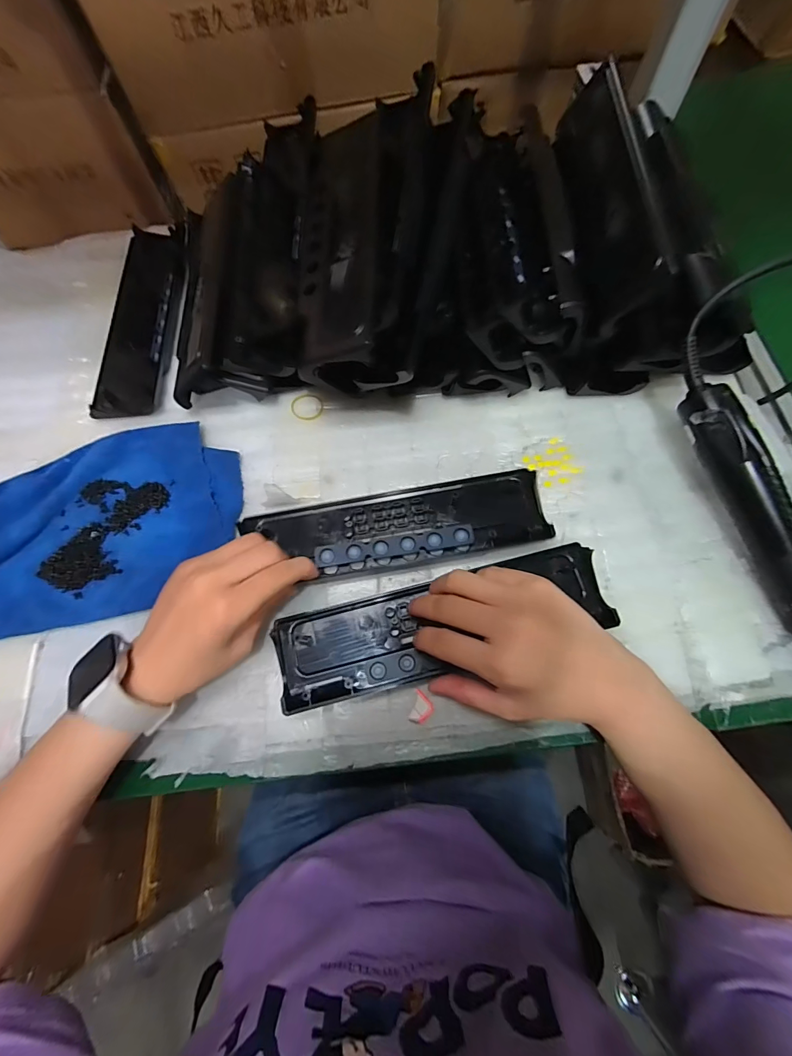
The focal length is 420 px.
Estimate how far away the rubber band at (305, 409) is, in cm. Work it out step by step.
Endpoints: (290, 406), (324, 406)
Physical size ≈ 3.2 cm
Size in the image = 324 − 290 = 34 px
Depth = focal length × physical size / size in the image = 420 × 3.2 / 34 = 39.5 cm
